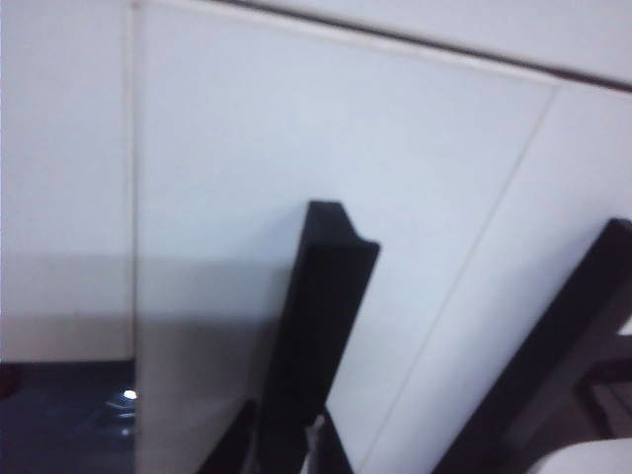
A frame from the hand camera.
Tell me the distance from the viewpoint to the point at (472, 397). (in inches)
5.4 inches

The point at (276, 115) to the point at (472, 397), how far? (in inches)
4.2 inches

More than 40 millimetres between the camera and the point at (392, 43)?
yes

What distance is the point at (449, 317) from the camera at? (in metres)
0.120 metres

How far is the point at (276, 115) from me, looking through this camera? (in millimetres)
82 millimetres

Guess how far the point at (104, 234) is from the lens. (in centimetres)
8.6 centimetres

